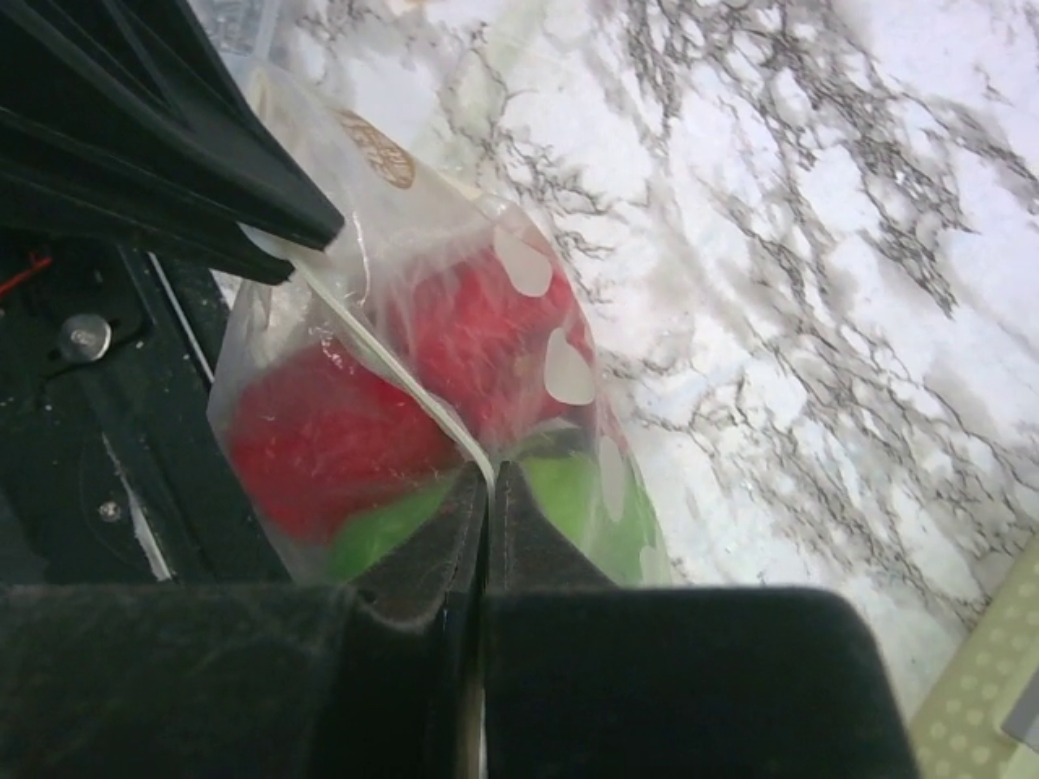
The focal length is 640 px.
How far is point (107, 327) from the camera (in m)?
0.37
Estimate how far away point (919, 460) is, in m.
0.36
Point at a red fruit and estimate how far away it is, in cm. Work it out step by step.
Location: (330, 442)
Edges: (287, 360), (373, 506)
Span in the image = √((373 - 287)² + (506 - 360)²) = 169 px
Actual span ≈ 5.6 cm
Distance from the camera = focal length × actual span / span in the image = 640 × 5.6 / 169 = 21.2 cm
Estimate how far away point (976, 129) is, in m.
0.40
